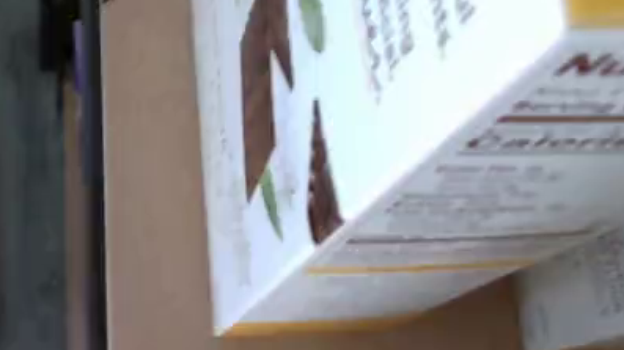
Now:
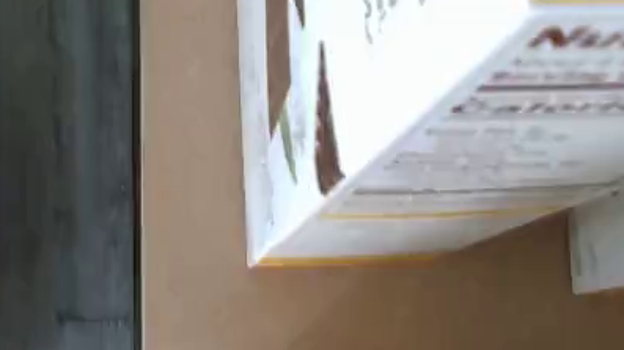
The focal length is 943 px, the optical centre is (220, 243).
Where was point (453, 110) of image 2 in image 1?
[469, 144]
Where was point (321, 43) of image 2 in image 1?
[315, 100]
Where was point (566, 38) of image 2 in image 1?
[590, 65]
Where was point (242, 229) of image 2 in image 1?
[208, 300]
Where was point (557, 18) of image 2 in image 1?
[588, 43]
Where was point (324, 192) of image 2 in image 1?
[318, 242]
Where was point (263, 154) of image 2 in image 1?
[237, 219]
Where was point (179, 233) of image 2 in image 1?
[147, 305]
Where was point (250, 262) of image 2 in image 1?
[218, 332]
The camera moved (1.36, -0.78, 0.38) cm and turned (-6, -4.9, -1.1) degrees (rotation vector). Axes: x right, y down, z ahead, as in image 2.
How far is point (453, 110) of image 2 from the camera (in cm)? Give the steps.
Match in image 1: (469, 144)
Lens distortion: small
Without the rotation = (469, 144) rotated by (6, 4.9, 1.1) degrees = (565, 44)
Disparity in x = 565 - 453 = 112 px
Pixels from centre = 565 - 220 = 345 px
Depth = (focal length * move right - pixels from centre * move ahead) / disparity = (943 * 1.36 - 345 * 0.38) / 112 = (1282.48 - 131.1) / 112 = 1151.38 / 112 = 10.3 cm
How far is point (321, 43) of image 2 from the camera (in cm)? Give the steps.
Match in image 1: (315, 100)
Lens distortion: small
Without the rotation = (315, 100) rotated by (6, 4.9, 1.1) degrees = (404, -3)
Disparity in x = 404 - 321 = 83 px
Pixels from centre = 404 - 220 = 184 px
Depth = (focal length * move right - pixels from centre * move ahead) / disparity = (943 * 1.36 - 184 * 0.38) / 83 = (1282.48 - 69.92) / 83 = 1212.56 / 83 = 14.6 cm
